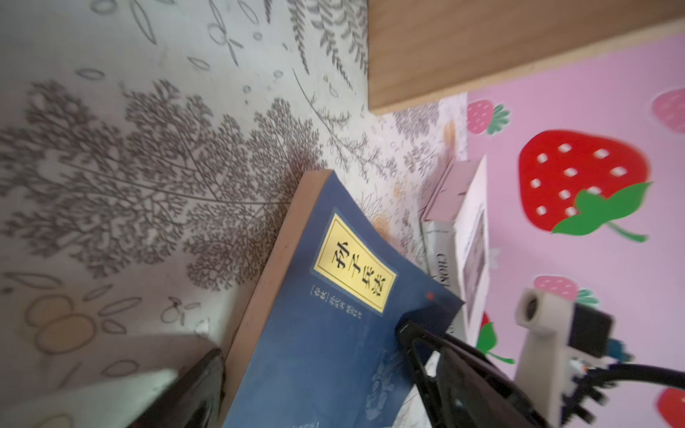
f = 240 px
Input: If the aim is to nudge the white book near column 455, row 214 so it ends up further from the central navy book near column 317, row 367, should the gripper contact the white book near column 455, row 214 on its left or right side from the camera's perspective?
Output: left
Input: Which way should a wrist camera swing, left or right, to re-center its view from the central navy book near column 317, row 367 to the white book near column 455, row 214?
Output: right
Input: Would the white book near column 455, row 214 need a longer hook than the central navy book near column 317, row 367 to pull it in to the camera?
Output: yes
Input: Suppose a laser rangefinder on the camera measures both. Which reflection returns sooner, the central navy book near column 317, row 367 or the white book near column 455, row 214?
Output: the central navy book
